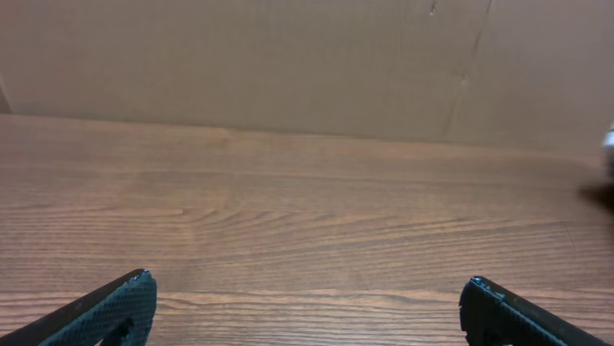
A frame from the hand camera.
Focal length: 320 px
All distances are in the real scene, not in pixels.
Going straight from pixel (527, 225) to pixel (217, 284) covers 16.2in.
The range from the camera to pixel (440, 113) is 24.9in.
The distance of pixel (300, 199) from pixel (440, 113) is about 14.5in.
Measured from the camera, pixel (367, 186) is 19.0in away.
From the viewpoint of this photo, pixel (250, 300) is 11.4in away.
Relative to the camera, pixel (559, 231) sits at a depth of 17.1in.
In this image, the depth of pixel (527, 225) is roughly 17.2in.
